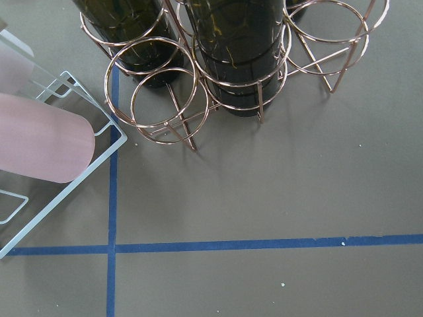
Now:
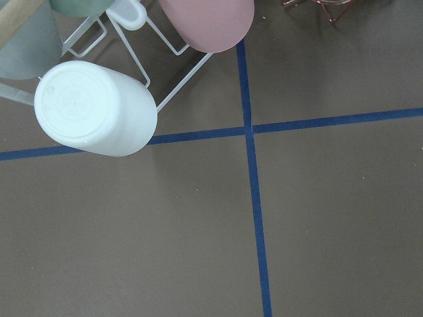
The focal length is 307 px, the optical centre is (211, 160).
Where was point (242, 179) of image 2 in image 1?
[100, 299]
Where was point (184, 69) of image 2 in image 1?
[62, 187]
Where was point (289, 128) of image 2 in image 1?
[149, 250]
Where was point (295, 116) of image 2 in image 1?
[155, 238]
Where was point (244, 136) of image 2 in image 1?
[106, 254]
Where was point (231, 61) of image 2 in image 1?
[104, 182]
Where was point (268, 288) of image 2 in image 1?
out of view
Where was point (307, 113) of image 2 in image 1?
[167, 237]
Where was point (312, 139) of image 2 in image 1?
[170, 263]
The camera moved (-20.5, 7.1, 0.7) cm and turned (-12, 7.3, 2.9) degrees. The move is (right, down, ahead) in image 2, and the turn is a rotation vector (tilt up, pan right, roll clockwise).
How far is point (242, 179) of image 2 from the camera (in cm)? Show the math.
In image 1: (100, 299)
Lens distortion: small
Corrected for the turn = (100, 299) rotated by (12, -7.3, -2.9) degrees = (69, 238)
Shift in x = 69 - 242 = -173 px
Pixels from centre = 69 - 211 = -142 px
Depth = (focal length * move right - pixels from centre * move ahead) / shift = (307 * (-20.5) - (-142) * 0.7) / (-173) = (-6293.5 - (-99.4)) / (-173) = -6194.1 / (-173) = 35.8 cm
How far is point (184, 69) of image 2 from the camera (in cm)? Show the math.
In image 1: (62, 187)
Lens distortion: small
Corrected for the turn = (62, 187) rotated by (12, -7.3, -2.9) degrees = (10, 131)
Shift in x = 10 - 184 = -174 px
Pixels from centre = 10 - 211 = -201 px
Depth = (focal length * move right - pixels from centre * move ahead) / shift = (307 * (-20.5) - (-201) * 0.7) / (-174) = (-6293.5 - (-140.7)) / (-174) = -6152.8 / (-174) = 35.4 cm
